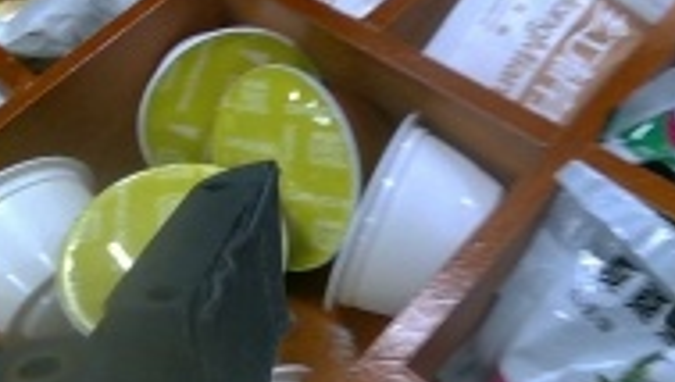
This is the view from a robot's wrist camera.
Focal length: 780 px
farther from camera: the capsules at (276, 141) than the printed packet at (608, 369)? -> Yes.
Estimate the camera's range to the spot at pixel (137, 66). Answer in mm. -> Its depth is about 233 millimetres.
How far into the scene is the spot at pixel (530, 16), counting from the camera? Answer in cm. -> 20.1 centimetres from the camera.
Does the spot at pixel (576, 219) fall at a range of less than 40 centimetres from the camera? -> Yes.
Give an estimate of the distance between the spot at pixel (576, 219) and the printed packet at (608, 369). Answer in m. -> About 0.032 metres.
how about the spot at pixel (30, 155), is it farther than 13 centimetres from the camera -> Yes.
